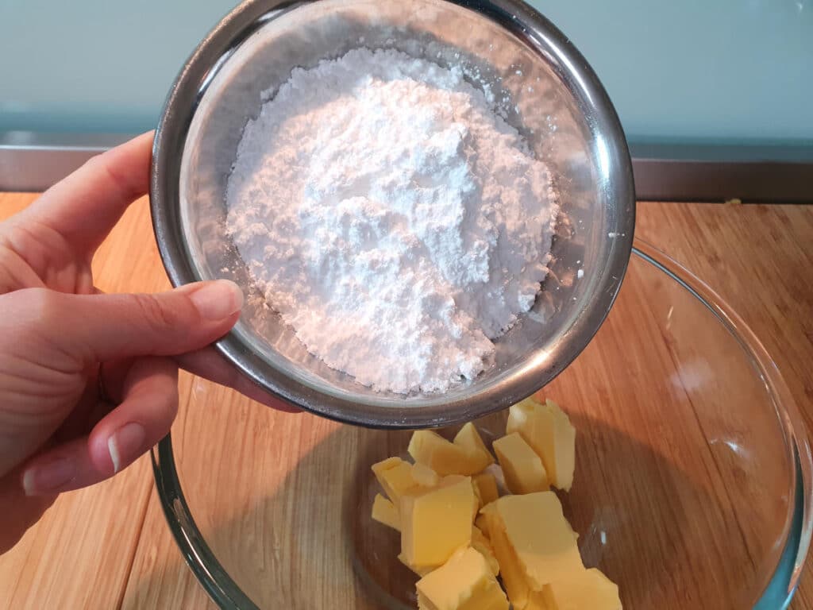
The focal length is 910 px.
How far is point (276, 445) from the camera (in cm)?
30.8
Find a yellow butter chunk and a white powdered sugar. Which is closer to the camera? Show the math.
Yellow butter chunk: at (538, 537), depth ≈ 28.1 cm
White powdered sugar: at (391, 217), depth ≈ 25.6 cm
Comparison: 25.6 < 28.1
Answer: white powdered sugar
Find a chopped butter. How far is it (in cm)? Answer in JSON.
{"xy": [546, 438], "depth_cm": 30.3}
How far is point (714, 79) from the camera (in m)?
0.402
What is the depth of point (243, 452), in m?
0.302
